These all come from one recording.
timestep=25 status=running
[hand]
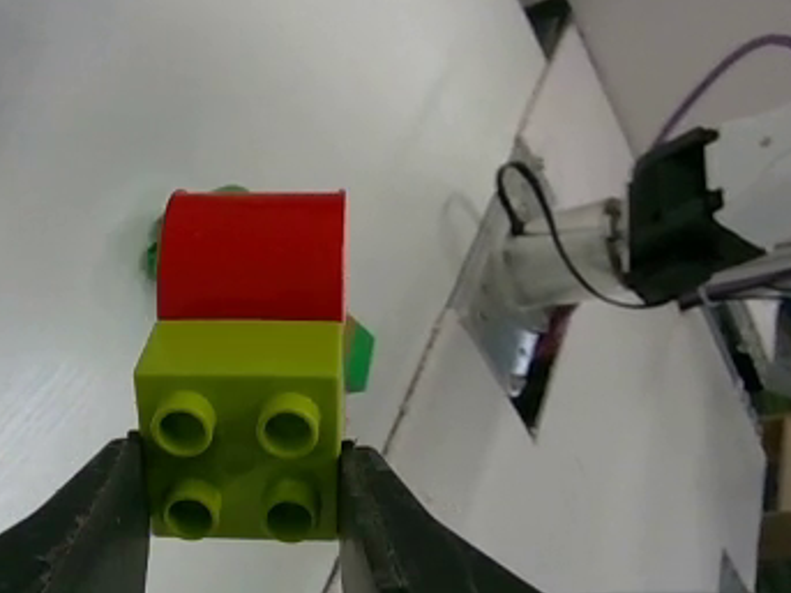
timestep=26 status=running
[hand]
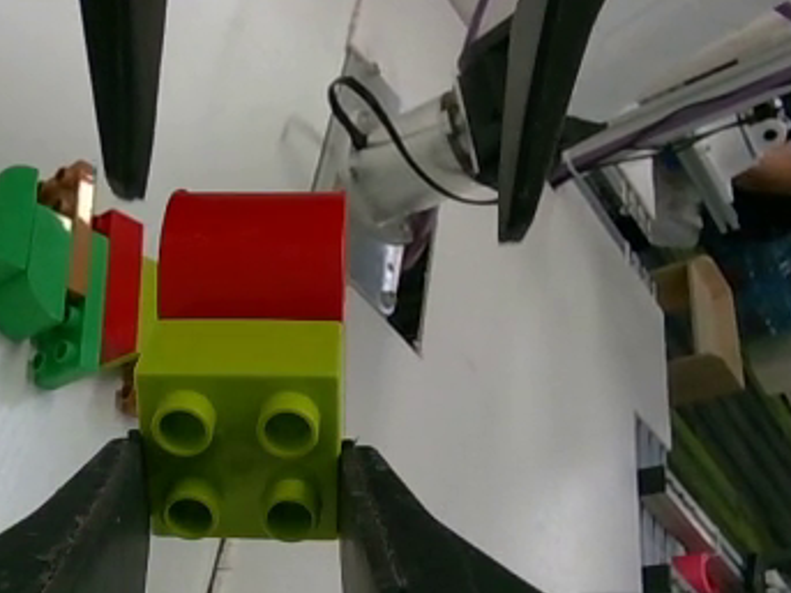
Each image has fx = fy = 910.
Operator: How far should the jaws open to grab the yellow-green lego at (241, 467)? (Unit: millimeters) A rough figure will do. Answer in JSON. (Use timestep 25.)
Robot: {"answer_mm": 31}
